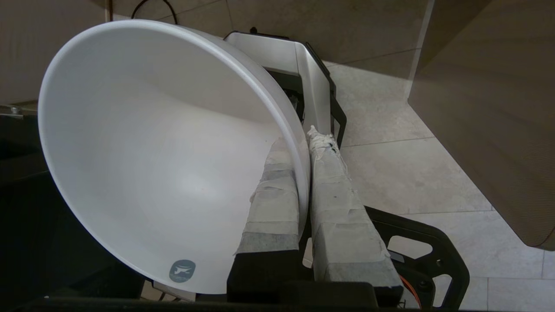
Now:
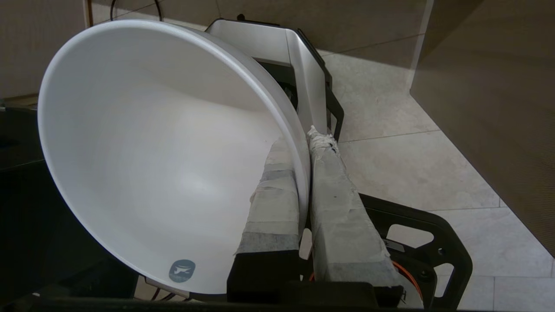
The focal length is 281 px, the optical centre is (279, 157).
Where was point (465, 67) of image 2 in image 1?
[454, 79]
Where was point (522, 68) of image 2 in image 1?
[495, 82]
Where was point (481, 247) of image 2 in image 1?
[475, 248]
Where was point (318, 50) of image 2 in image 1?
[323, 61]
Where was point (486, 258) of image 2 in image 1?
[480, 259]
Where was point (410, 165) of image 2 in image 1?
[408, 169]
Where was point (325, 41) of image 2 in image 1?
[330, 53]
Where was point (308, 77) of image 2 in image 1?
[314, 86]
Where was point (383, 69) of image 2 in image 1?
[384, 80]
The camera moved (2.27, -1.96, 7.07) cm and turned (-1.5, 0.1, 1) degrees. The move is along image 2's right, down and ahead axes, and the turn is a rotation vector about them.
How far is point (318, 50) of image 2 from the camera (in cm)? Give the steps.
Match in image 1: (323, 61)
Lens distortion: small
Without the rotation = (323, 61) rotated by (1.5, -0.1, -1) degrees = (321, 52)
Disparity in x = 321 − 318 = 3 px, too small to triangulate
Depth ≈ 100.6 cm
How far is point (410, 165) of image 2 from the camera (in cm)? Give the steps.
Match in image 1: (408, 169)
Lens distortion: small
Without the rotation = (408, 169) rotated by (1.5, -0.1, -1) degrees = (407, 159)
Disparity in y = 159 − 165 = -6 px, too small to triangulate
Depth ≈ 108.5 cm
